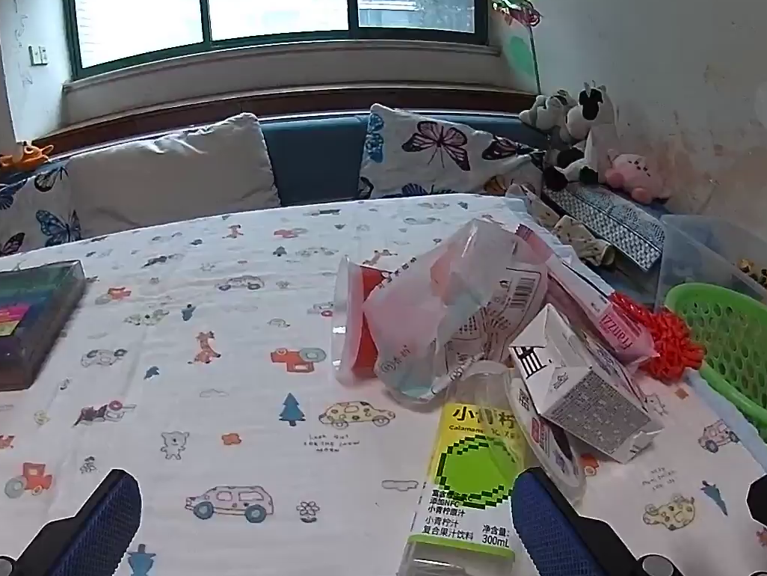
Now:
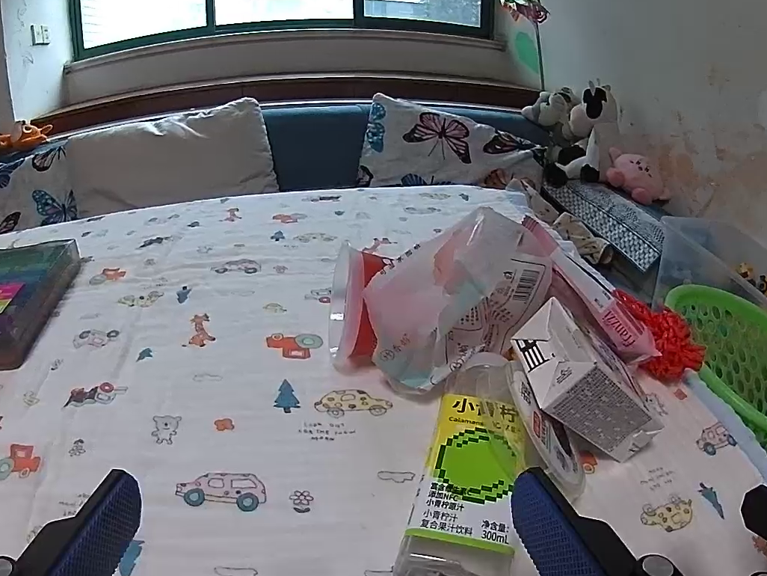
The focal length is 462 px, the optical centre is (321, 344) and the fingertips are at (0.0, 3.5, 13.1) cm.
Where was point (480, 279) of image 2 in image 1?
[477, 289]
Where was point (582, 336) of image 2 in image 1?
[578, 342]
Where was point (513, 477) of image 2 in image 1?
[512, 482]
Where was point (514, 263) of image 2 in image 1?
[510, 272]
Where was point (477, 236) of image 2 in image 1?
[471, 247]
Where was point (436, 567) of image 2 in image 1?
[440, 572]
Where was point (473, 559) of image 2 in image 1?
[476, 563]
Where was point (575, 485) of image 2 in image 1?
[576, 488]
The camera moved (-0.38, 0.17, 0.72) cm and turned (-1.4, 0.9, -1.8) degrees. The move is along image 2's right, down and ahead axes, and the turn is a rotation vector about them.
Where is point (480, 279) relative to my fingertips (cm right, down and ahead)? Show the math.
Same point in image 1: (477, 289)
Lens distortion: too large to triangulate
Depth ≈ 25.9 cm
Right of the camera ≈ 9.3 cm
Down from the camera ≈ -3.8 cm
Offset = (right, down, depth) - fingertips = (9.3, -3.8, 25.9) - (0.0, 3.5, 13.1) = (9.3, -7.3, 12.8) cm
Between the fingers? no
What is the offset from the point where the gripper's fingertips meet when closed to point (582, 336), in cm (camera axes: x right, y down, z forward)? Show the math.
Same point in image 1: (578, 342)
Lens distortion: too large to triangulate
Depth ≈ 22.6 cm
Right of the camera ≈ 14.4 cm
Down from the camera ≈ -0.4 cm
Offset = (right, down, depth) - fingertips = (14.4, -0.4, 22.6) - (0.0, 3.5, 13.1) = (14.4, -3.9, 9.5) cm
Between the fingers? no
